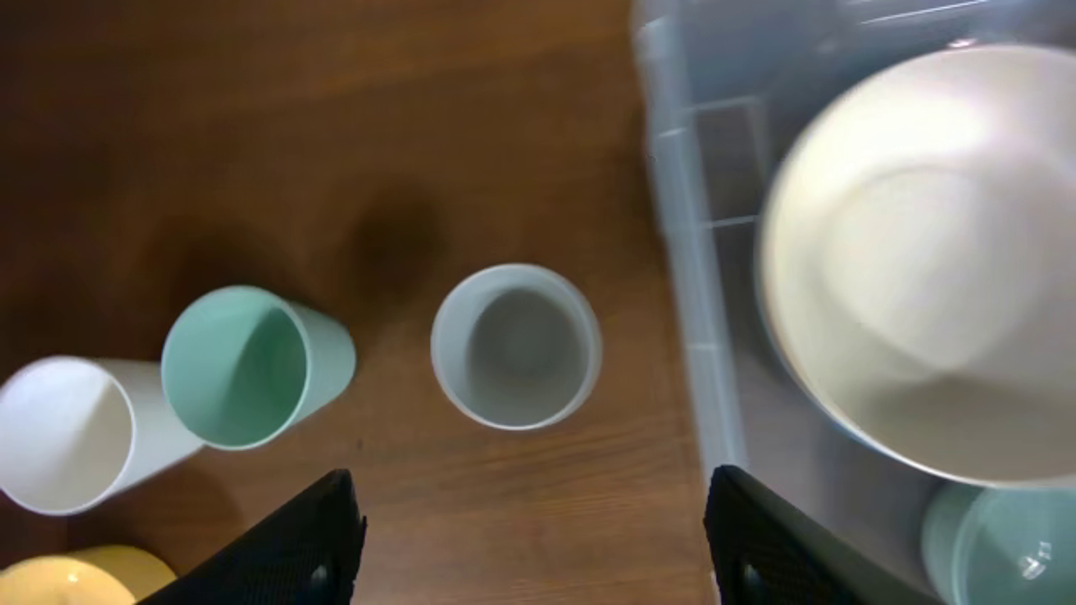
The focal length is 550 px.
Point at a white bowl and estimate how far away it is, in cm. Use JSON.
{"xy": [917, 236], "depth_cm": 30.0}
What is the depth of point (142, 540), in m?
0.351
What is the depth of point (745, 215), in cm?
33.2
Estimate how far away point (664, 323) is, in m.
0.335
